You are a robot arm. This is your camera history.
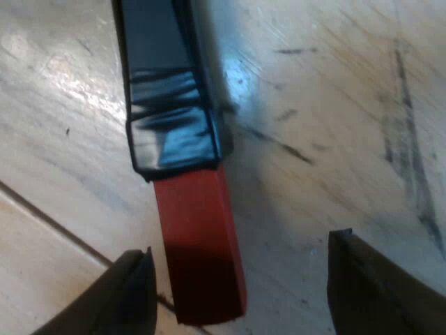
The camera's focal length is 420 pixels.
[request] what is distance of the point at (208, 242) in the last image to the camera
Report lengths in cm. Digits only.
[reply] 12.4
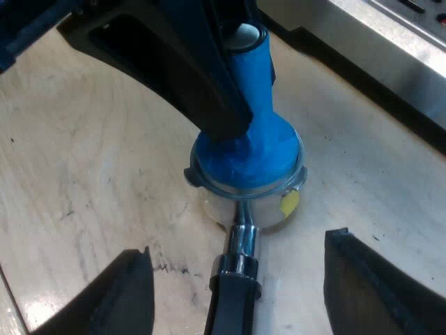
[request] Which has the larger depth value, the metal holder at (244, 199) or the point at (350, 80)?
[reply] point at (350, 80)
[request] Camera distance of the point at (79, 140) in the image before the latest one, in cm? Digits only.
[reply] 14.7
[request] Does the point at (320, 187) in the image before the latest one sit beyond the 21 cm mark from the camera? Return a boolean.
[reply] False
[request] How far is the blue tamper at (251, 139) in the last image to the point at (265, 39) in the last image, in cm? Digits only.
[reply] 4.4
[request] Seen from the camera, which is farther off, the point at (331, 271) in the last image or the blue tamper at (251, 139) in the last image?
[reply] blue tamper at (251, 139) in the last image
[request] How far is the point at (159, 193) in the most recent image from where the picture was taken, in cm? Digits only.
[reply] 25.7
